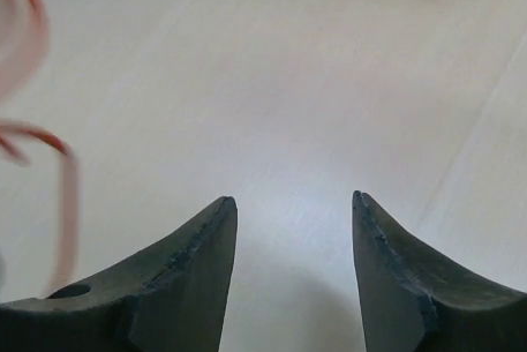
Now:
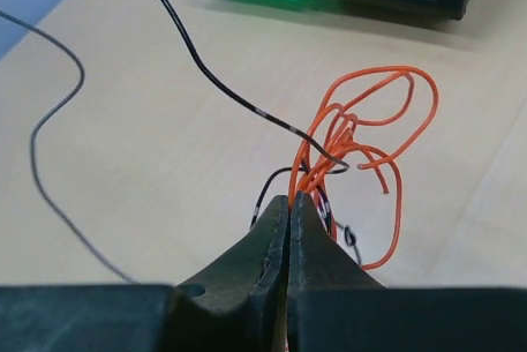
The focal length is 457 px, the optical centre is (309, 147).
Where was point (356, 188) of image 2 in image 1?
[321, 153]
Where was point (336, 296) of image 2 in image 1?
on the gripper
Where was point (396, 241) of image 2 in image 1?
hidden
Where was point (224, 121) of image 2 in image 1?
[161, 72]
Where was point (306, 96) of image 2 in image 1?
[258, 41]
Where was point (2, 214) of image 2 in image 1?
out of view
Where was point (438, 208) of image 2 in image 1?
[417, 175]
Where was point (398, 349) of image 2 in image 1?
on the gripper
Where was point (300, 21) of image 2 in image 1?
out of view
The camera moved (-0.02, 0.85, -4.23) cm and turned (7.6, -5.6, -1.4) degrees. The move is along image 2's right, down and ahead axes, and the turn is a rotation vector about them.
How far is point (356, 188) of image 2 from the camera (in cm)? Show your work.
In image 1: (321, 153)
Lens distortion: small
With the camera's turn undone = (321, 153) rotated by (-7.6, 5.6, 1.4) degrees = (365, 215)
Shift in y = 215 - 188 = 27 px
Pixels from centre = 215 - 147 = 68 px
Depth = (focal length * move down - pixels from centre * move ahead) / shift = (457 * 0.85 - 68 * (-4.23)) / 27 = (388.45 - (-287.64)) / 27 = 676.09 / 27 = 25.0 cm
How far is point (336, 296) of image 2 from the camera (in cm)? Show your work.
In image 1: it moves with the camera, so can't triangulate
Depth: about 3.3 cm
